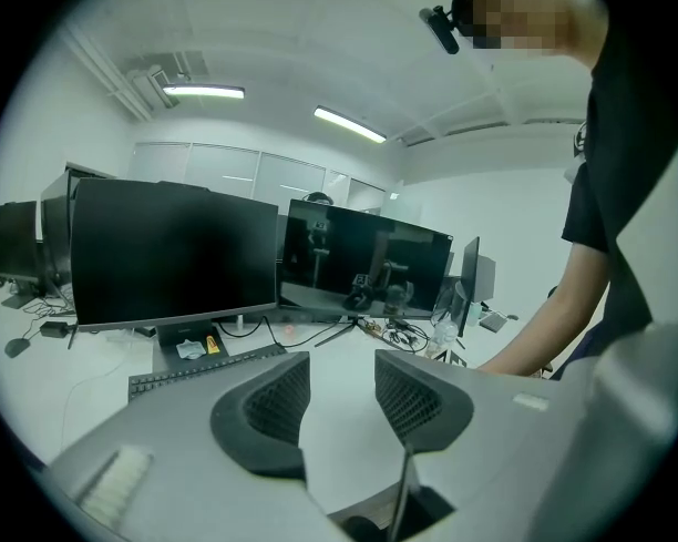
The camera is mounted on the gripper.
1. For this image, determine the depth of the surface at column 258, row 151. Reply in plain English.
Along the camera's viewing axis, the surface at column 258, row 151 is 2.29 m out.
2. between the surface at column 377, row 181 and the surface at column 240, row 169 which is further from camera
Reply in plain English.
Of the pair the surface at column 377, row 181 and the surface at column 240, row 169, the one farther out is the surface at column 377, row 181.
3. camera to the surface at column 288, row 177 distance pls
Reply in plain English.
The z-distance from the camera to the surface at column 288, row 177 is 2.63 m.
4. Is the surface at column 263, row 264 less than 0.22 m away from where the picture was taken?
no
5. How far is the surface at column 263, row 264 from the surface at column 288, row 177? Reply in plain English.
The segment joining the surface at column 263, row 264 and the surface at column 288, row 177 has a length of 2.77 m.
6. Estimate how far from the lens the surface at column 295, row 194 is. Reply in plain English.
The camera is separated from the surface at column 295, row 194 by 2.75 m.
7. Please tell me the depth of the surface at column 227, row 144 as seen from the camera. Reply in plain English.
Measured from the camera, the surface at column 227, row 144 is 2.06 m away.
